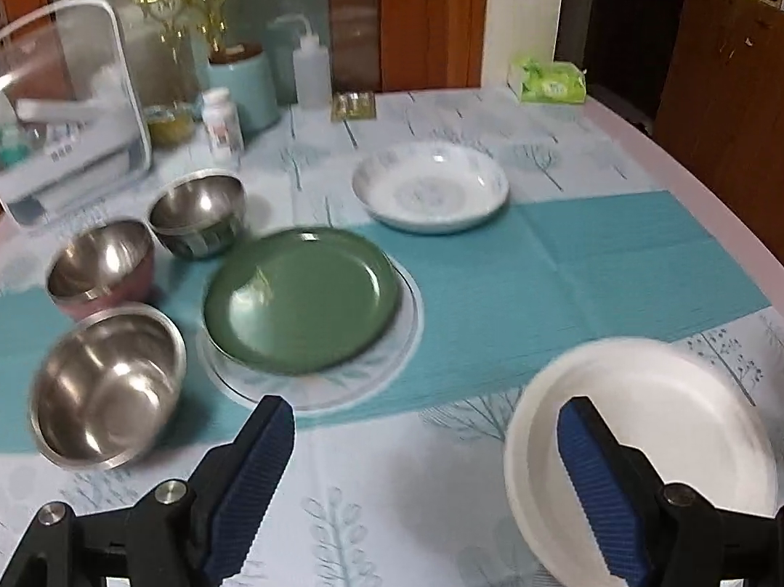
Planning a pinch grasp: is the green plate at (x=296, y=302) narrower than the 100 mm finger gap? No
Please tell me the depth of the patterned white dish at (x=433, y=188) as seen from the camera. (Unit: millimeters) 525 mm
